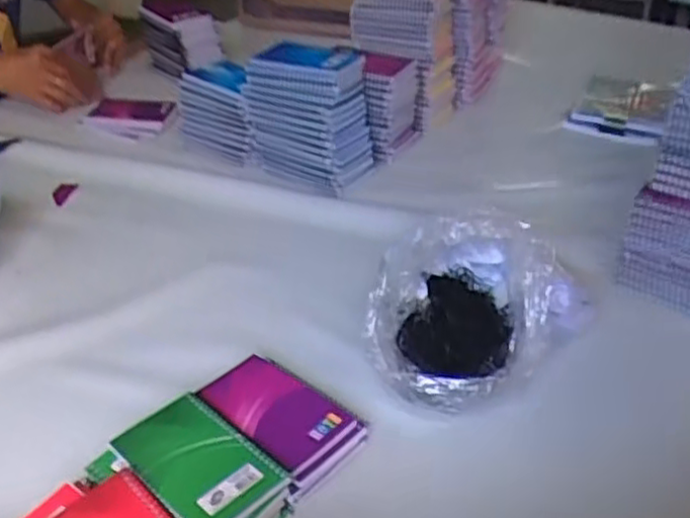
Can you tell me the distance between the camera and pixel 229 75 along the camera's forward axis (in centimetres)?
101.0

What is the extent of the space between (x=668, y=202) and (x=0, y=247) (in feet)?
2.52

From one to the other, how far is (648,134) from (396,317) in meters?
0.61

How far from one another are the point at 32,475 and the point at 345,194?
0.52 m

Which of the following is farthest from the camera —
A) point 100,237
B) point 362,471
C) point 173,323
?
point 100,237

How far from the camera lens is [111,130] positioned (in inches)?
44.71

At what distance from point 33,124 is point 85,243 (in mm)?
388

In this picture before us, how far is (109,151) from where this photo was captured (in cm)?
113.8

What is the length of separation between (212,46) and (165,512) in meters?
0.93

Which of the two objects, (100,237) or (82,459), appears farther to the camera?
(100,237)

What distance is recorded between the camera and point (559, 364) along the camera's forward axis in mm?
712

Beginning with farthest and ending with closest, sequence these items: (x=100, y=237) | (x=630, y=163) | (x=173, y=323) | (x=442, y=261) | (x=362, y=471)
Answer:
1. (x=630, y=163)
2. (x=100, y=237)
3. (x=173, y=323)
4. (x=442, y=261)
5. (x=362, y=471)

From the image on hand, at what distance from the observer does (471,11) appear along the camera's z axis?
41.21 inches

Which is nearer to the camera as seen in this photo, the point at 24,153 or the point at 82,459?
the point at 82,459

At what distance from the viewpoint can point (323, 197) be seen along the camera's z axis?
95.2cm

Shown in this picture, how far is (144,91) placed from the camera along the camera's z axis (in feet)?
4.37

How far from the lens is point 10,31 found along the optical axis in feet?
4.61

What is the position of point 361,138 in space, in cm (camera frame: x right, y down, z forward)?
(2.3, -16.4, 98.4)

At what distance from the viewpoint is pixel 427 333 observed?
0.66 meters

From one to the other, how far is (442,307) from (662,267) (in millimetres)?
253

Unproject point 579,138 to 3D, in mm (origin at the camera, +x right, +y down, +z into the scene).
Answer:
(352, -182, 1089)

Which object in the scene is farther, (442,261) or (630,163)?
(630,163)

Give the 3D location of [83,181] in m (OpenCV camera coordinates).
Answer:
(-0.378, -0.112, 1.047)
